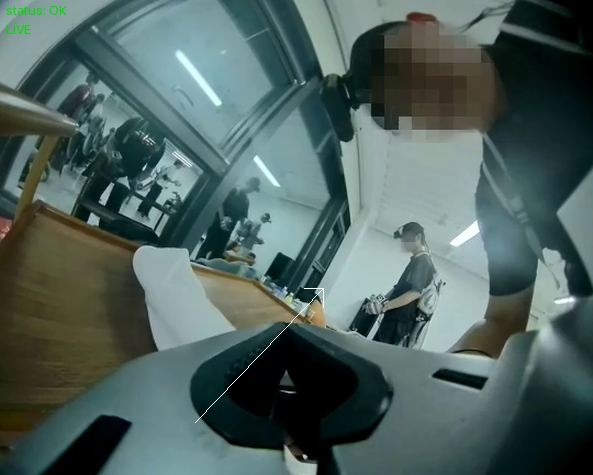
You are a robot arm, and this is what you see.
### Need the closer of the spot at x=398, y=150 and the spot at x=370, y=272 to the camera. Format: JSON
{"value": "spot at x=398, y=150"}

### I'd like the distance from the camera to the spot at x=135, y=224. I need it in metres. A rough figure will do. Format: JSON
{"value_m": 0.6}

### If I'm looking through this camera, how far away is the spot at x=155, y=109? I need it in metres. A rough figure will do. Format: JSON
{"value_m": 0.4}

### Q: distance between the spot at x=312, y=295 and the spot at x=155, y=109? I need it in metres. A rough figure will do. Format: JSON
{"value_m": 2.6}

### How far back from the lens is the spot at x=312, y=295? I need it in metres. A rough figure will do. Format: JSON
{"value_m": 2.5}

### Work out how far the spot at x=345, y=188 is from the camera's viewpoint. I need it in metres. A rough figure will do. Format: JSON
{"value_m": 2.2}

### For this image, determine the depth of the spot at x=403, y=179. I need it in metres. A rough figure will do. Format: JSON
{"value_m": 2.4}

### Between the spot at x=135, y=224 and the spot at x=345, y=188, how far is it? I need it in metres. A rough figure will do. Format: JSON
{"value_m": 2.3}

